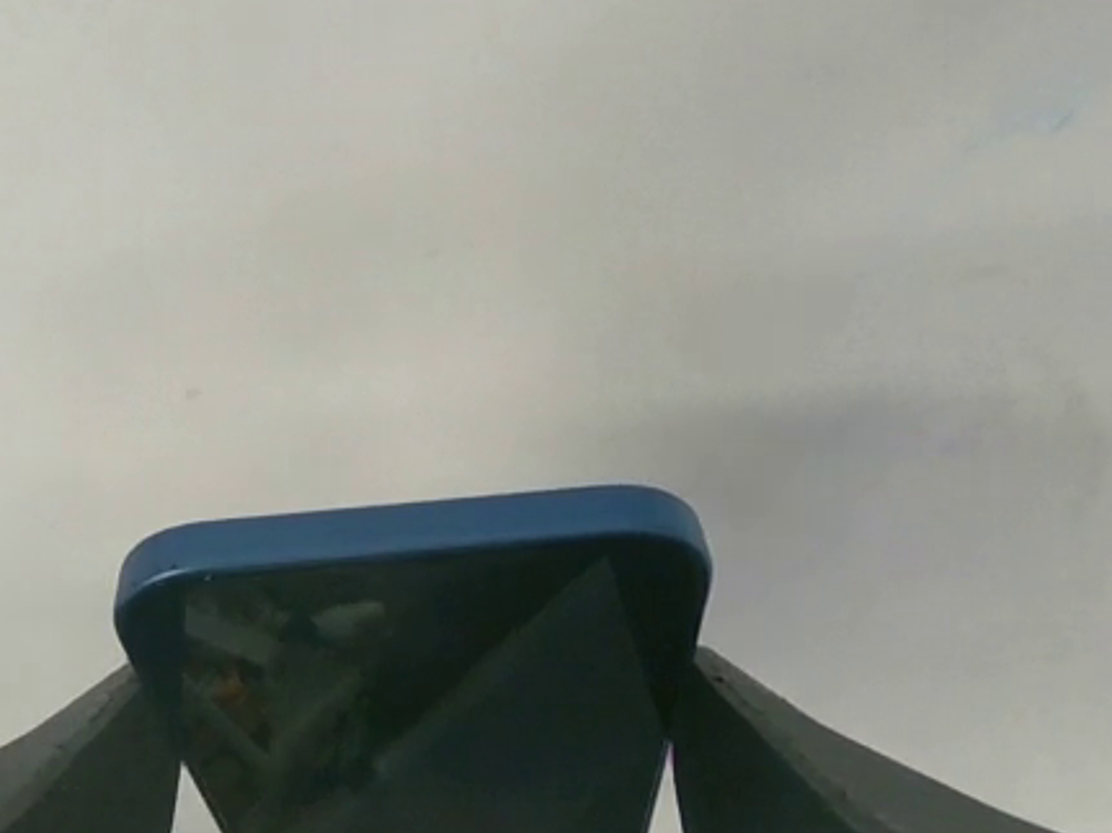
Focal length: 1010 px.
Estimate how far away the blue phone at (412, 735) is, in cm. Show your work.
Physical size ~ 6.8 cm
Edge pixels: (181, 756), (669, 713)
Size in pixels = sqrt((669 - 181)**2 + (756 - 713)**2) = 490 px
Distance from the camera = focal length * physical size / size in pixels = 1010 * 6.8 / 490 = 14.0 cm
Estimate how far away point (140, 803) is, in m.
0.122
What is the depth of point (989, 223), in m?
0.246
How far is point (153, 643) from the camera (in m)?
0.121
